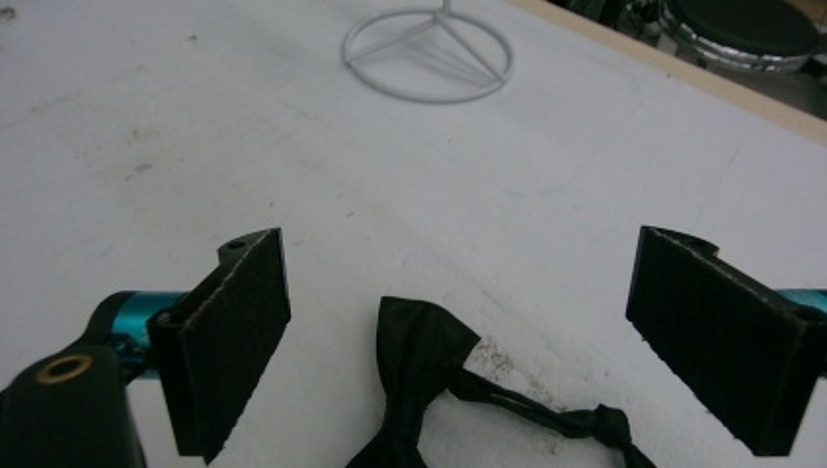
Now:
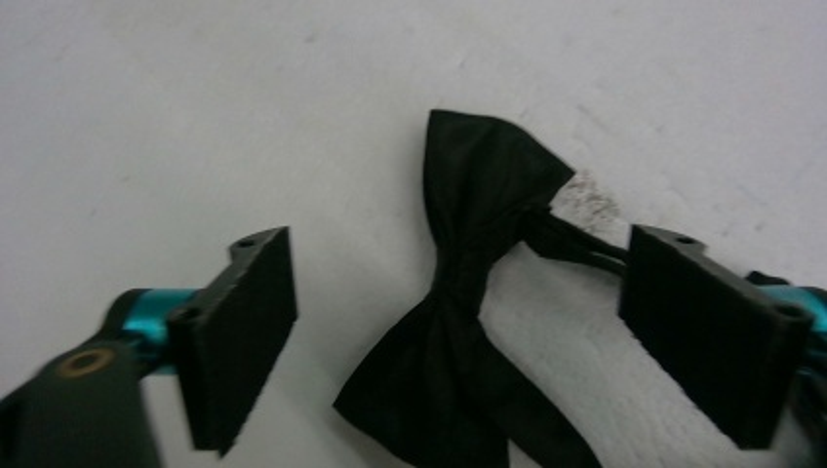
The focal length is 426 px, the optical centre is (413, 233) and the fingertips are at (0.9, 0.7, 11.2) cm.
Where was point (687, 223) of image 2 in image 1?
[560, 372]
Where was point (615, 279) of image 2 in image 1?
[514, 416]
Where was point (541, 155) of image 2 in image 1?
[457, 326]
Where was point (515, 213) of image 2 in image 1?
[439, 368]
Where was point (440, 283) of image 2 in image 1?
[389, 420]
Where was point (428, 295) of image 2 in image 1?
[380, 431]
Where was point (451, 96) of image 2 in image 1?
[396, 285]
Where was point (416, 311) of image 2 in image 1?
[371, 444]
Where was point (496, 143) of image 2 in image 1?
[427, 318]
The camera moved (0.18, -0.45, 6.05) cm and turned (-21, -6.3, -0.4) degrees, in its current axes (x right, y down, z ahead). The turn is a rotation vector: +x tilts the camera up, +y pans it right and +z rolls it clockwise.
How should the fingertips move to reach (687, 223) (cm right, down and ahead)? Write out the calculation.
Same point in image 1: (560, 372)
Lens distortion: small
Corrected for the turn = (560, 372) rotated by (21, 6.3, 0.4) degrees = (606, 215)
Disparity in x = 606 - 687 = -81 px
Pixels from centre = 606 - 413 = 193 px
Depth = (focal length × move right - pixels from centre × move ahead) / disparity = (426 × 0.18 - 193 × 6.05) / (-81) = (76.68 - 1167.65) / (-81) = -1090.97 / (-81) = 13.5 cm
Right of the camera = (x - centre x) × depth / focal length = (687 - 413) × 13.5 / 426 = 8.7 cm
Down from the camera = (y - centre y) × depth / focal length = (223 - 233) × 13.5 / 426 = -0.3 cm
From the fingertips = (right, down, depth) - fingertips = (8.7, -0.3, 13.5) - (0.9, 0.7, 11.2) = (7.8, -1.0, 2.3) cm
Is that point where the fingertips would close? no
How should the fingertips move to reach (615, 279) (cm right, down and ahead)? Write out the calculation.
Same point in image 1: (514, 416)
Lens distortion: small
Corrected for the turn = (514, 416) rotated by (21, 6.3, 0.4) degrees = (554, 253)
Disparity in x = 554 - 615 = -61 px
Pixels from centre = 554 - 413 = 141 px
Depth = (focal length × move right - pixels from centre × move ahead) / disparity = (426 × 0.18 - 141 × 6.05) / (-61) = (76.68 - 853.05) / (-61) = -776.37 / (-61) = 12.7 cm
Right of the camera = (x - centre x) × depth / focal length = (615 - 413) × 12.7 / 426 = 6.0 cm
Down from the camera = (y - centre y) × depth / focal length = (279 - 233) × 12.7 / 426 = 1.4 cm
From the fingertips = (right, down, depth) - fingertips = (6.0, 1.4, 12.7) - (0.9, 0.7, 11.2) = (5.1, 0.7, 1.5) cm
Is that point where the fingertips would close? no
